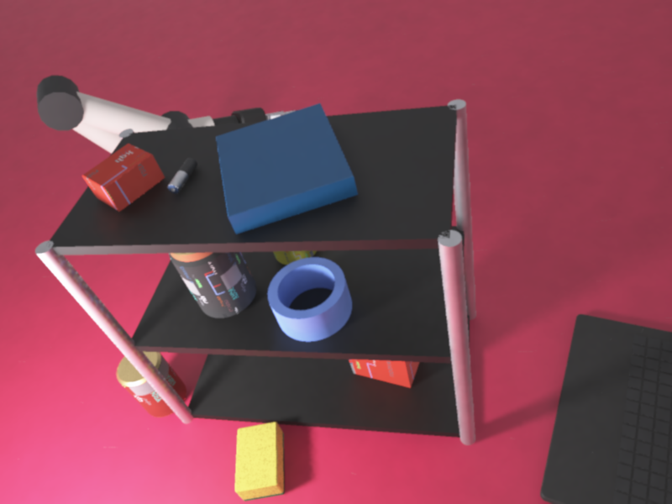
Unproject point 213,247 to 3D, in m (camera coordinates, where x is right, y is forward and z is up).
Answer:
(-0.127, 0.572, 0.005)

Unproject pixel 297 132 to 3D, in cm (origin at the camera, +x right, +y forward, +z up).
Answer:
(-4.4, 63.1, 13.7)

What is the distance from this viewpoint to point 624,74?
4.311ft

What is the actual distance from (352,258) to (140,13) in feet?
6.661

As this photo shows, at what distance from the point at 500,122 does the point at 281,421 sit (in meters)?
0.850

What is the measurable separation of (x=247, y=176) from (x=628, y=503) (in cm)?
60.9

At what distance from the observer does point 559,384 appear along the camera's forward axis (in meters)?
0.820

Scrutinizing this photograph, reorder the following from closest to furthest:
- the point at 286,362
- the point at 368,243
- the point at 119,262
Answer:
the point at 368,243 → the point at 286,362 → the point at 119,262

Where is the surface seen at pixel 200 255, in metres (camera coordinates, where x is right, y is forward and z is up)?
(-0.166, 0.675, -0.005)

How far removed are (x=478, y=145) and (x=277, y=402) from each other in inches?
28.79

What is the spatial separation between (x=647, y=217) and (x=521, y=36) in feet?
2.489

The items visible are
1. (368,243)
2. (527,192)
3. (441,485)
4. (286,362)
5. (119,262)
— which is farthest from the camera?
(119,262)

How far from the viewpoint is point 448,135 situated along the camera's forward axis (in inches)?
24.00

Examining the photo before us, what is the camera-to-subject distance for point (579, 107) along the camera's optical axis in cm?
126.4

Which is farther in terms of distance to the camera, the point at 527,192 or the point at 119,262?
the point at 119,262

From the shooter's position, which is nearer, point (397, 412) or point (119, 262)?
point (397, 412)

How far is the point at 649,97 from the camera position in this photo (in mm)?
1236

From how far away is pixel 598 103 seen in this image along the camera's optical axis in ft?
4.127

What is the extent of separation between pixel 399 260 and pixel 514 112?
2.354ft

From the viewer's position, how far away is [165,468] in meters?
0.860

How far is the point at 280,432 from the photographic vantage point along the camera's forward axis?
837 mm

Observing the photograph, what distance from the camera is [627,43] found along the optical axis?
1402 millimetres

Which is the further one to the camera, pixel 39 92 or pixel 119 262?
pixel 119 262
